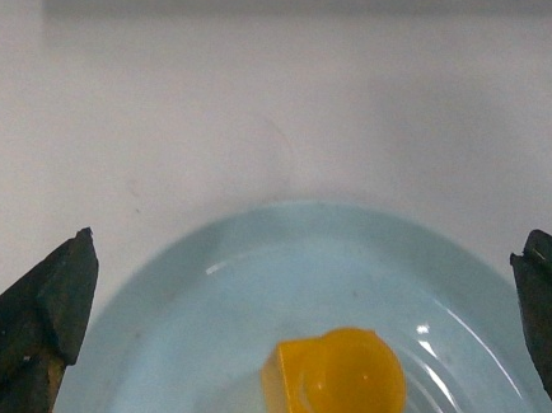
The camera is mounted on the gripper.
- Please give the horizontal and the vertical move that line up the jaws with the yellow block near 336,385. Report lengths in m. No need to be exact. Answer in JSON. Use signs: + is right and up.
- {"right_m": 0.01, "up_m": -0.04}
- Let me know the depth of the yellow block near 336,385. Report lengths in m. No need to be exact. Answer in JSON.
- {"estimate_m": 0.13}
